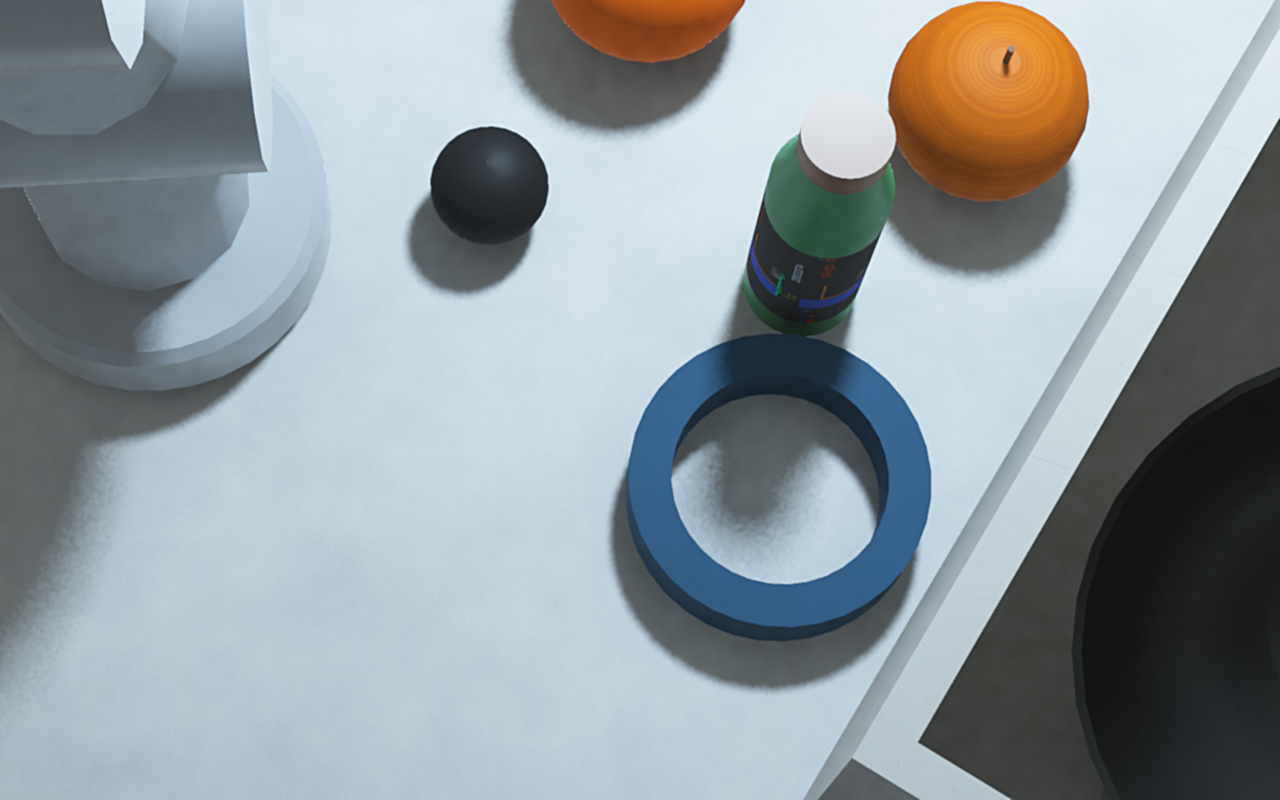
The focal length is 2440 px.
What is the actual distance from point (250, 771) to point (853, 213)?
278 millimetres

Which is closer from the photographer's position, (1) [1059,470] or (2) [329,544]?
(1) [1059,470]

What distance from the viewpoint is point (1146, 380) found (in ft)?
2.909

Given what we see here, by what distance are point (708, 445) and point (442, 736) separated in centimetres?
14.1

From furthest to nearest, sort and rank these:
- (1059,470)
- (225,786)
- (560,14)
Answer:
(560,14) → (225,786) → (1059,470)

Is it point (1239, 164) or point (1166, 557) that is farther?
point (1166, 557)

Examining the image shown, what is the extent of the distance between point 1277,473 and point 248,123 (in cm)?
33.1

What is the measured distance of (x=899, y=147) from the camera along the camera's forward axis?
0.885m

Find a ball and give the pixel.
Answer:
(489, 185)

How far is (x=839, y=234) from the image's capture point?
79.6 centimetres

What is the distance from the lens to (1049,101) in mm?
854

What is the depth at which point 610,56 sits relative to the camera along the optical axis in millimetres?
918

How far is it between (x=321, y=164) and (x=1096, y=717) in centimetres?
33.3

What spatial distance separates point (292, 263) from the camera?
0.850m

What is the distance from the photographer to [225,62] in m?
0.688

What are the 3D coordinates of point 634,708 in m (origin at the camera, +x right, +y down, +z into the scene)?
(-0.002, 0.107, 0.844)

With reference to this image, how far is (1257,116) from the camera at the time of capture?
681mm

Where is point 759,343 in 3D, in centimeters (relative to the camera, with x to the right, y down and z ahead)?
(4.2, -2.0, 86.1)
